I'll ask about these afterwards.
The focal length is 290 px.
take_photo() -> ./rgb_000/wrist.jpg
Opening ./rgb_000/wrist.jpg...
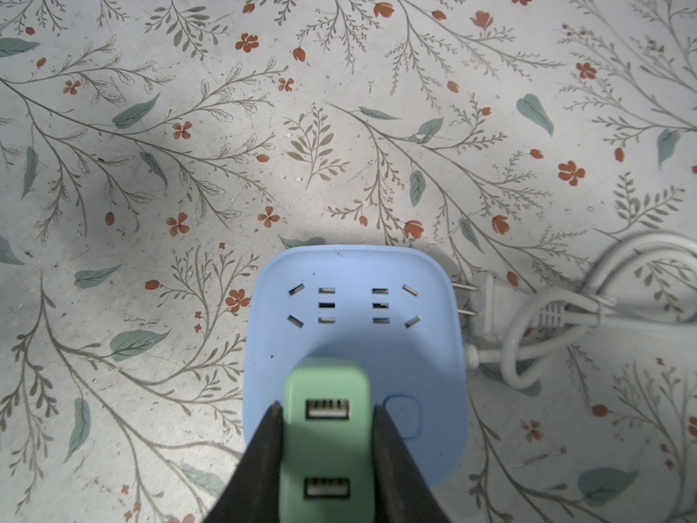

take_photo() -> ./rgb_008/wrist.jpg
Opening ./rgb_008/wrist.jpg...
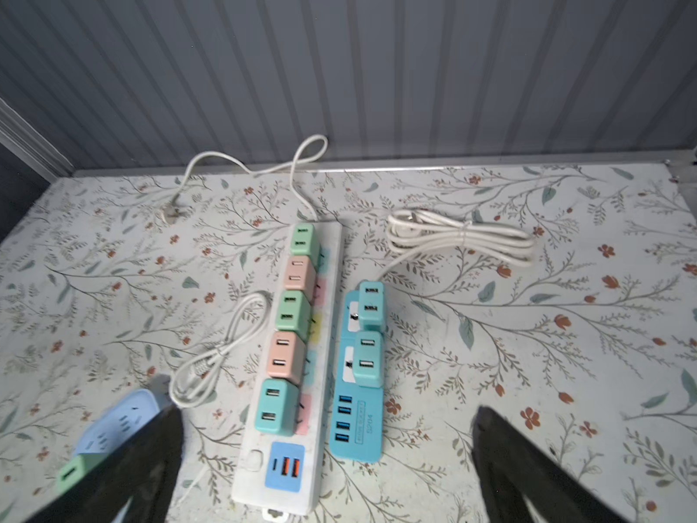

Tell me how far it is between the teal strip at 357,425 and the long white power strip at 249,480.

Around 110 mm.

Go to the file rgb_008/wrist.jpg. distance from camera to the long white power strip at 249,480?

It's 270 mm away.

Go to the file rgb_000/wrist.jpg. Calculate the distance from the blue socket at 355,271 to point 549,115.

It's about 177 mm.

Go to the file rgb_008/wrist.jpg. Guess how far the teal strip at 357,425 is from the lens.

The camera is 281 mm from the teal strip at 357,425.

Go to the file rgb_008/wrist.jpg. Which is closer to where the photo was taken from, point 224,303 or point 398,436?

Point 398,436 sits closer.

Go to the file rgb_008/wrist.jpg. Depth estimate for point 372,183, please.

Maybe 476 mm.

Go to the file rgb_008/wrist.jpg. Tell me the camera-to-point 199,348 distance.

It's 373 mm away.

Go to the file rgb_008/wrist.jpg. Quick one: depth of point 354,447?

Estimated at 273 mm.

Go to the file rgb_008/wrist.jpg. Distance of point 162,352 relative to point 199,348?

The distance is about 55 mm.

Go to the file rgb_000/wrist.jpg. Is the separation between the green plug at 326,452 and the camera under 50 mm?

No

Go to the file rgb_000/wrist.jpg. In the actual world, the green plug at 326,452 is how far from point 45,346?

That's roughly 173 mm.

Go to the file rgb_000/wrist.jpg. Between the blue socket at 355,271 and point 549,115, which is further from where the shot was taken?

The farther one is point 549,115.

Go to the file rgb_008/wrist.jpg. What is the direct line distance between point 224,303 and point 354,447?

245 mm or so.

